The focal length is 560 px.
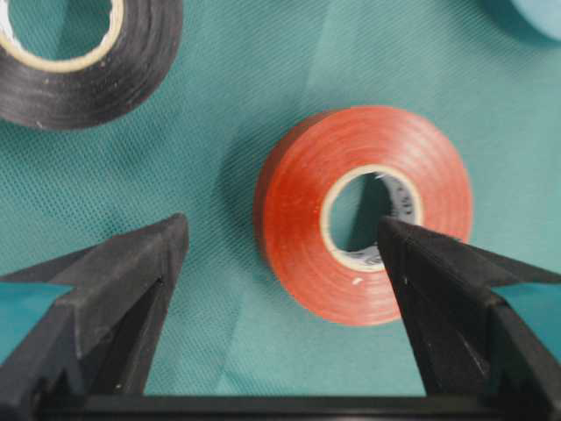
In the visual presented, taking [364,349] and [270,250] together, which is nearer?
[270,250]

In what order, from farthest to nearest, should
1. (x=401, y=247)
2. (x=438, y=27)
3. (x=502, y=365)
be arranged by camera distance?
(x=438, y=27) → (x=401, y=247) → (x=502, y=365)

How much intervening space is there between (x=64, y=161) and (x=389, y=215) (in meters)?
0.115

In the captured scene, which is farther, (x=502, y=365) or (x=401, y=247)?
(x=401, y=247)

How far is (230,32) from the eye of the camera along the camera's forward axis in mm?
183

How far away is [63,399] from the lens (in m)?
0.090

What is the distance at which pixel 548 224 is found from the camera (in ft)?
0.738

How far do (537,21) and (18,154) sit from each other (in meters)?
0.179

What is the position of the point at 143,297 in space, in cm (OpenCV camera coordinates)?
(-3.2, 2.3, 14.0)

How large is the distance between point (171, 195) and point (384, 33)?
93mm

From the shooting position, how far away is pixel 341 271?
7.34 inches

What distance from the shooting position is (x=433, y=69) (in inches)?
7.98

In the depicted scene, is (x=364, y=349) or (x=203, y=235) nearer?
(x=203, y=235)

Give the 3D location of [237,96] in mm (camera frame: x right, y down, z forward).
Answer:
(-11, -37, 187)

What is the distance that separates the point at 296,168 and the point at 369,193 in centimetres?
3.8

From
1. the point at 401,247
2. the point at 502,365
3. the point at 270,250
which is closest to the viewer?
the point at 502,365

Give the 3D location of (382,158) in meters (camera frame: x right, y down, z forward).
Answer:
(0.037, -0.016, 0.184)

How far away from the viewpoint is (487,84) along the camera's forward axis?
0.209 metres

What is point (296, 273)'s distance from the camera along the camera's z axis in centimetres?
18.3

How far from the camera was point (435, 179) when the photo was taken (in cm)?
18.9

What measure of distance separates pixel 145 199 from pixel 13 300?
0.300ft

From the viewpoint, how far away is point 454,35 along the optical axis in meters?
0.203

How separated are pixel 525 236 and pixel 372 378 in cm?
8.4
